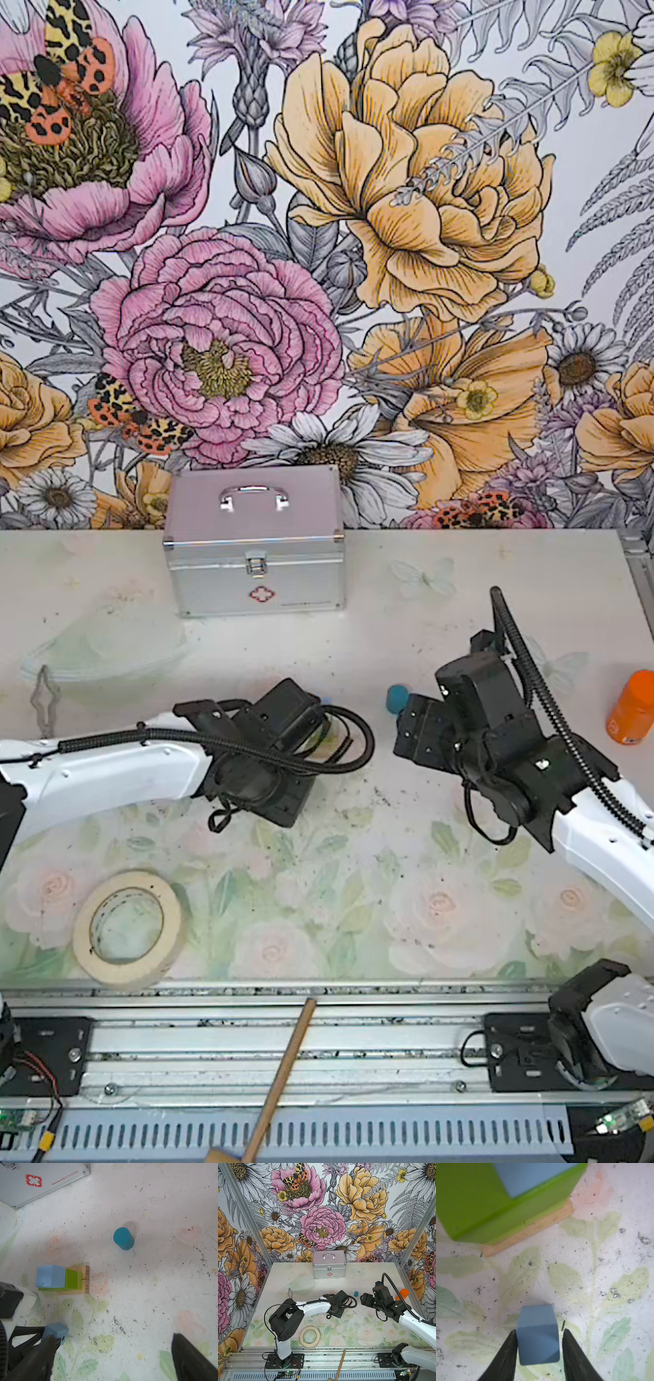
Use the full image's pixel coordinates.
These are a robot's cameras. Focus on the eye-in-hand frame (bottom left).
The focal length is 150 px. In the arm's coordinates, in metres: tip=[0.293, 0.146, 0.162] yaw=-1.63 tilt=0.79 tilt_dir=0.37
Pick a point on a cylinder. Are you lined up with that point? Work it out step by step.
Cylinder: at (123, 1238)
Going straight down, the gripper lands at: (149, 1315)
Error right in the picture: about -0.032 m
Error up in the picture: about 0.115 m
Picture right, in the arm's axes = (cos(yaw), sin(yaw)) = (cos(-1.63), sin(-1.63)) = (-0.059, -0.998)
Picture up, in the arm's axes = (-sin(yaw), cos(yaw)) = (0.998, -0.059)
Move = error right * picture right + error up * picture up = -0.032 * (-0.059, -0.998) + 0.115 * (0.998, -0.059) = (0.117, 0.025) m
Target = tip + move = (0.293, 0.146) + (0.117, 0.025) = (0.410, 0.171) m
Distance to move = sqrt(0.117^2 + 0.025^2) = 0.120 m
Lined up (within 0.02 m)? 0.120 >= 0.02, so no
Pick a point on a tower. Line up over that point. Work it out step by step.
Tower: at (63, 1279)
Going straight down, the gripper lands at: (149, 1315)
Error right in the picture: about -0.119 m
Error up in the picture: about 0.052 m
Picture right, in the arm's axes = (cos(yaw), sin(yaw)) = (cos(-1.63), sin(-1.63)) = (-0.059, -0.998)
Picture up, in the arm's axes = (-sin(yaw), cos(yaw)) = (0.998, -0.059)
Move = error right * picture right + error up * picture up = -0.119 * (-0.059, -0.998) + 0.052 * (0.998, -0.059) = (0.059, 0.116) m
Target = tip + move = (0.293, 0.146) + (0.059, 0.116) = (0.352, 0.262) m
Distance to move = sqrt(0.059^2 + 0.116^2) = 0.130 m
Lined up before the move (within 0.02 m)? 0.130 >= 0.02, so no
